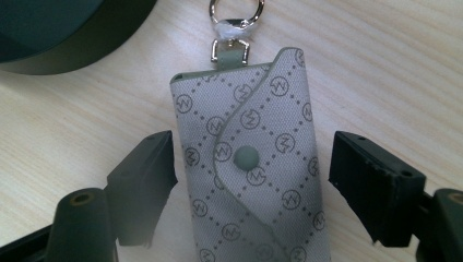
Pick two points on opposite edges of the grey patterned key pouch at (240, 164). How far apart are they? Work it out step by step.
True span ≈ 6.0 cm
Edge pixels: (185, 173), (316, 153)
Apparent span = sqrt((316 - 185)^2 + (173 - 153)^2) = 133 px
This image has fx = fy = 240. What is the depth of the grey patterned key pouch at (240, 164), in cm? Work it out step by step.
Depth = focal length * true span / apparent span = 240 * 6.0 / 133 = 10.8 cm
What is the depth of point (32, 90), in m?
0.13
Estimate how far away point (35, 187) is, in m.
0.13
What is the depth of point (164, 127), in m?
0.13
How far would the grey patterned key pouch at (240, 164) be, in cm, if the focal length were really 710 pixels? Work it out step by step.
Depth = focal length * true span / apparent span = 710 * 6.0 / 133 = 32.0 cm
